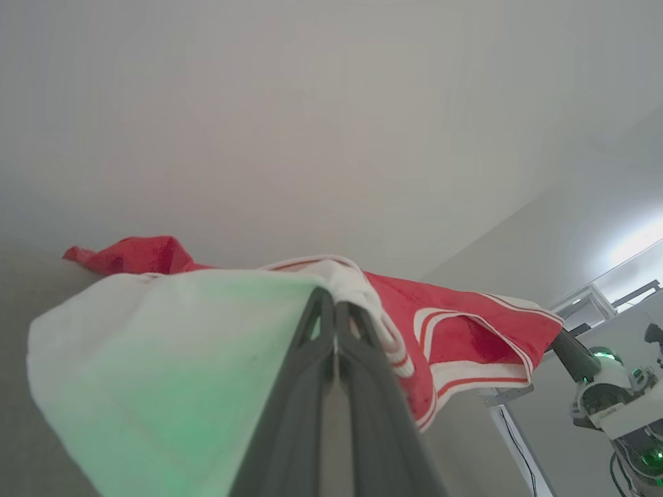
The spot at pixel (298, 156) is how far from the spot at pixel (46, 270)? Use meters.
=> 0.271 m
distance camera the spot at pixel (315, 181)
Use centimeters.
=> 45.2 cm
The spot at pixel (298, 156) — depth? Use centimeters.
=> 41.6 cm
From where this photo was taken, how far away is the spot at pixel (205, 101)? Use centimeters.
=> 33.9 cm
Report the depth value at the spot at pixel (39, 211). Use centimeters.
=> 36.6 cm
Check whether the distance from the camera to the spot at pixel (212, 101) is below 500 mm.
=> yes
